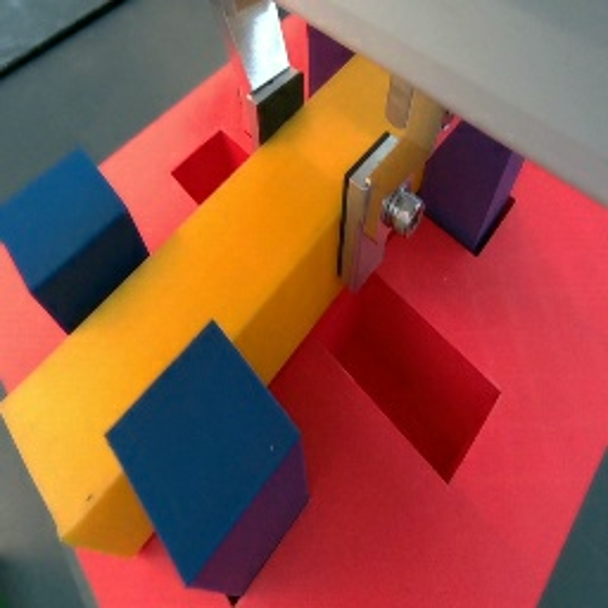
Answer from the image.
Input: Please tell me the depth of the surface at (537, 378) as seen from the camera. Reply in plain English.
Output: The surface at (537, 378) is at a depth of 0.135 m.
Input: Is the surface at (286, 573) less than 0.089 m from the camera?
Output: No.
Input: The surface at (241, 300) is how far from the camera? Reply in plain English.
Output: Looking through the camera, the surface at (241, 300) is about 0.114 m away.
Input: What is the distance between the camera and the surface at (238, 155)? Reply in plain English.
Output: The camera is separated from the surface at (238, 155) by 0.203 m.
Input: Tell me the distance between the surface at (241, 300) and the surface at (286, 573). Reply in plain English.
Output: Measured in 3D, the distance from the surface at (241, 300) to the surface at (286, 573) is 0.066 m.
